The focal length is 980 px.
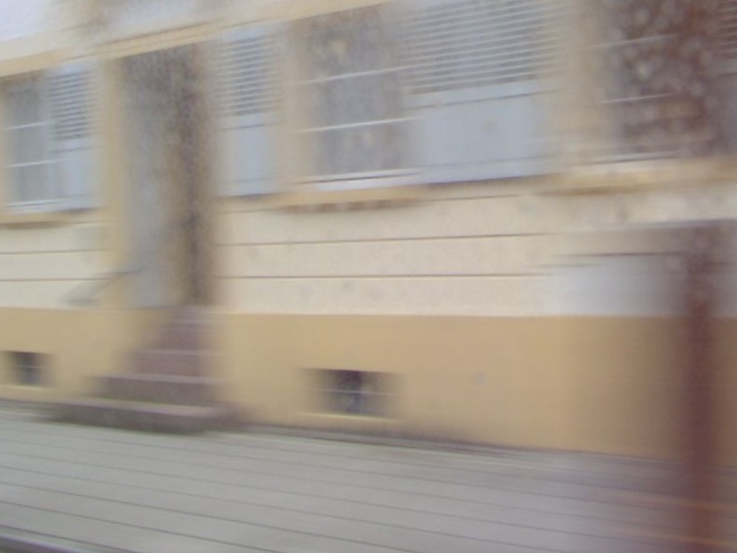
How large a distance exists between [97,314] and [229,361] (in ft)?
5.67

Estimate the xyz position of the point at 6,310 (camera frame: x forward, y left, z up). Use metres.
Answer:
(10.36, 3.70, -0.34)

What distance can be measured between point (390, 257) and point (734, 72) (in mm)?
4766

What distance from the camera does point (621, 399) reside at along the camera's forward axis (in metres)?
6.53

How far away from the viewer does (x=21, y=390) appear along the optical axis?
10.2 m

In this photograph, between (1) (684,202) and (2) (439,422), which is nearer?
(1) (684,202)

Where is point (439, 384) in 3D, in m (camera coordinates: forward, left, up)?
(7.24, -0.53, -0.77)

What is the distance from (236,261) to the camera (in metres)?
8.44

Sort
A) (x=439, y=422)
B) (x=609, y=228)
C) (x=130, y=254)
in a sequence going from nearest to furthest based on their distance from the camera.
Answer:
(x=609, y=228)
(x=439, y=422)
(x=130, y=254)

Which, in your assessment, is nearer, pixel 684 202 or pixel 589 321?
pixel 684 202

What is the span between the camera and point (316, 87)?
323 inches

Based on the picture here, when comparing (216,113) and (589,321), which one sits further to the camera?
(216,113)

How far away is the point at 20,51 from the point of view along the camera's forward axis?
1012 cm

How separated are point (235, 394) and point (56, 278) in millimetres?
2610

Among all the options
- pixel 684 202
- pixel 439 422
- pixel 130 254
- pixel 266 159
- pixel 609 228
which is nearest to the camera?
pixel 684 202

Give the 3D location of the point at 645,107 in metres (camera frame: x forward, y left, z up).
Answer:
(2.99, -0.87, 0.50)

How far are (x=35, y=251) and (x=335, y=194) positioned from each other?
3923 millimetres

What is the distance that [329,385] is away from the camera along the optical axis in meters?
8.04

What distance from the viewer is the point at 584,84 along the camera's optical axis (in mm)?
6774

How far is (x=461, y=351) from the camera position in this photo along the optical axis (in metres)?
7.12

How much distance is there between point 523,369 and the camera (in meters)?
6.79

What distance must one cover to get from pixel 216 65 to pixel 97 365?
302cm

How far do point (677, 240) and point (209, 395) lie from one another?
237 inches
